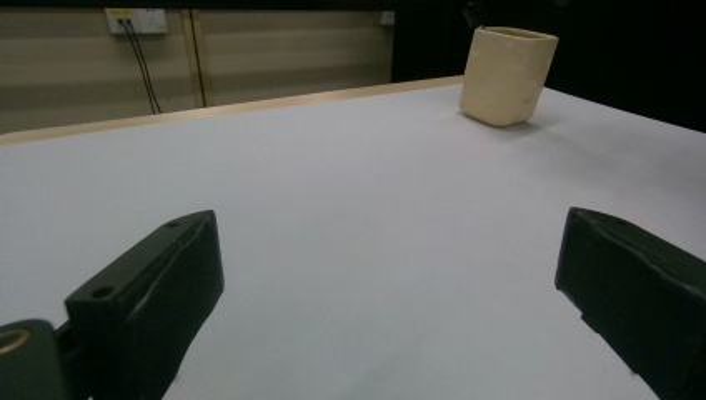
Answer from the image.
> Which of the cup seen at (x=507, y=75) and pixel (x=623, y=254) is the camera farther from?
cup seen at (x=507, y=75)
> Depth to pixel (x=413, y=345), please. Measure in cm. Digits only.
18.9
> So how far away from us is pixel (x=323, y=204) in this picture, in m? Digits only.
0.293
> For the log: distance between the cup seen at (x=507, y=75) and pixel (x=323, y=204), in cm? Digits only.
28.8
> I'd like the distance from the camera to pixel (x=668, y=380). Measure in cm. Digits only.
6.4
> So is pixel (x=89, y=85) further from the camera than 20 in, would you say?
Yep
